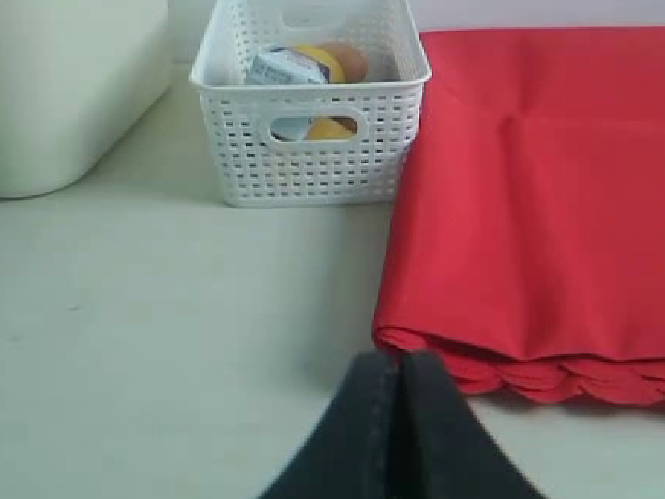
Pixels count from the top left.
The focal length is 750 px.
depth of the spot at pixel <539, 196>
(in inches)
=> Around 18.7 in.
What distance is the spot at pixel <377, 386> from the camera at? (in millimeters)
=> Close to 103 mm.
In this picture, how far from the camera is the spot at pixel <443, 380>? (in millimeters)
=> It's 105 mm away.
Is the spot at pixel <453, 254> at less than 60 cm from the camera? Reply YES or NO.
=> YES
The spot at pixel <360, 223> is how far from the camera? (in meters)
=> Close to 0.472 m.
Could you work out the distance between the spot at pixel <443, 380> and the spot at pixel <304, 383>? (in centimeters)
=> About 26.6 cm, straight-line.
